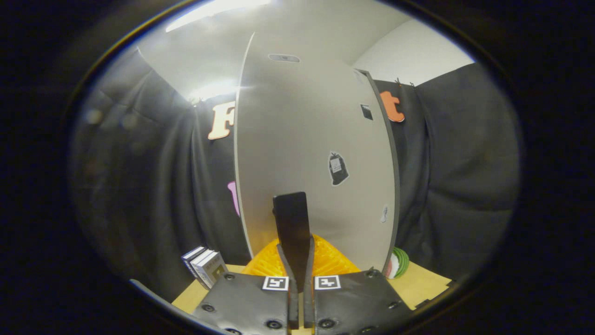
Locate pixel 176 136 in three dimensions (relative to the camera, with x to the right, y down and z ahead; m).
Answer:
(-0.652, -0.225, 0.575)

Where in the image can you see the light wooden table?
[423, 281]

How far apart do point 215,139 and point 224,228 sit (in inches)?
20.46

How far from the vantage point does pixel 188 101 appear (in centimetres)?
64.5

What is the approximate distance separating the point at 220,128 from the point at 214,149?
0.442ft

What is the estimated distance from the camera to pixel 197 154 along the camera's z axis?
67.1 cm

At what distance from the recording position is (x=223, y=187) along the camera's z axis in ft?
2.171

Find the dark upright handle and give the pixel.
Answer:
(291,223)

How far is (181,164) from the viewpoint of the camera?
0.607 m

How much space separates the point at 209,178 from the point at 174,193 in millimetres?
211

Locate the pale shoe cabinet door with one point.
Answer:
[306,154]

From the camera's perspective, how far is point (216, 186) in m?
0.659

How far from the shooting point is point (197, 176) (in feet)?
2.146

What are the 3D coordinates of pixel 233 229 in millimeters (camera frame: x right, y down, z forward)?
(-327, 307, 638)

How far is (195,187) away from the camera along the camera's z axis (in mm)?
647

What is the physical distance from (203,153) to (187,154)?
0.107 meters

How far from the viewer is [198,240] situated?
569mm
